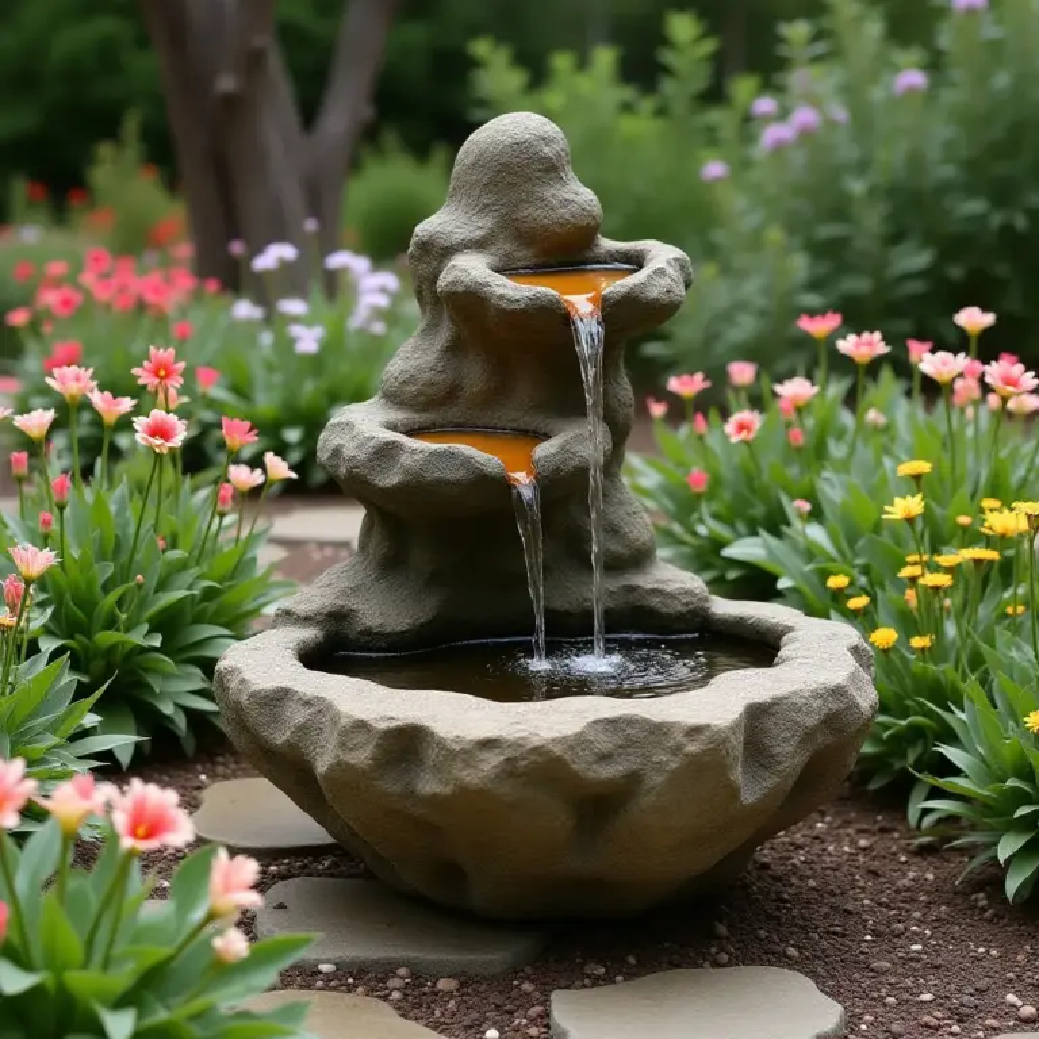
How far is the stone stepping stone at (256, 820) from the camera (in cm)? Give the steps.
Edges: (197, 835), (318, 824)
Physical span ≈ 30.5 cm
Span in pixels = sqrt((318 - 197)^2 + (835 - 824)^2) = 121 px
Focal length ≈ 1540 px
Depth = focal length * physical span / span in pixels = 1540 * 30.5 / 121 = 388.2 cm
